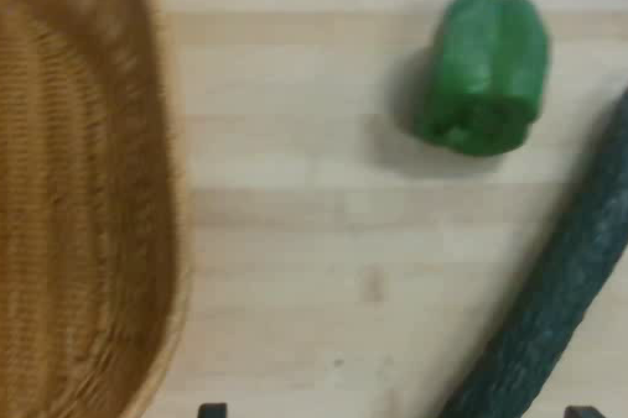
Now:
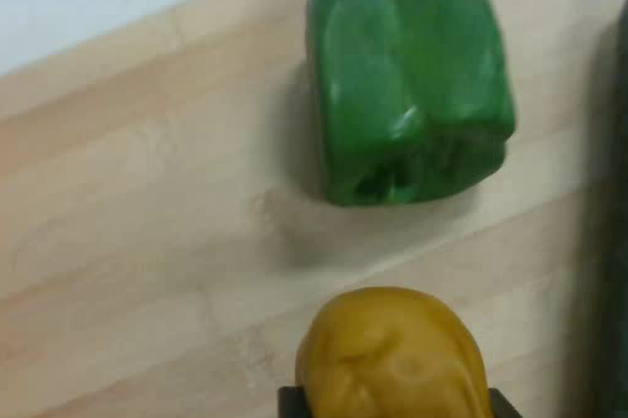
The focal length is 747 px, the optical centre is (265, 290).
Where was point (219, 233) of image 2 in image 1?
[336, 127]
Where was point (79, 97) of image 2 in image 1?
[279, 17]
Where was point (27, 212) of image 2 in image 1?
[223, 71]
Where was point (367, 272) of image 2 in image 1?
[417, 183]
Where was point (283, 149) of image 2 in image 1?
[393, 94]
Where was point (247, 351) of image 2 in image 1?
[328, 200]
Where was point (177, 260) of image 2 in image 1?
[305, 133]
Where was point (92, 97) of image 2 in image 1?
[287, 20]
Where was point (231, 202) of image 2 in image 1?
[349, 112]
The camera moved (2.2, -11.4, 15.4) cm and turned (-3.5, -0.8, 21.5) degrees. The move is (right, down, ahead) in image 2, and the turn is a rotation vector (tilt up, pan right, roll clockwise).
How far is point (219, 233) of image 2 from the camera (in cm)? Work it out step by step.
Match in image 1: (336, 127)
Lens distortion: small
Without the rotation = (336, 127) rotated by (3.5, 0.8, -21.5) degrees = (273, 62)
Shift in y = 62 − 233 = -171 px
Pixels from centre = 62 − 290 = -228 px
Depth = (focal length × move down − pixels from centre × move ahead) / shift = (747 × (-11.4) − (-228) × 15.4) / (-171) = (-8515.8 − (-3511.2)) / (-171) = -5004.6 / (-171) = 29.3 cm
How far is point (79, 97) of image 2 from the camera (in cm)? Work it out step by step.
Match in image 1: (279, 17)
Lens distortion: small
Without the rotation = (279, 17) rotated by (3.5, 0.8, -21.5) degrees = (178, -22)
Shift in y = -22 − 97 = -119 px
Pixels from centre = -22 − 290 = -312 px
Depth = (focal length × move down − pixels from centre × move ahead) / shift = (747 × (-11.4) − (-312) × 15.4) / (-119) = (-8515.8 − (-4804.8)) / (-119) = -3711 / (-119) = 31.2 cm
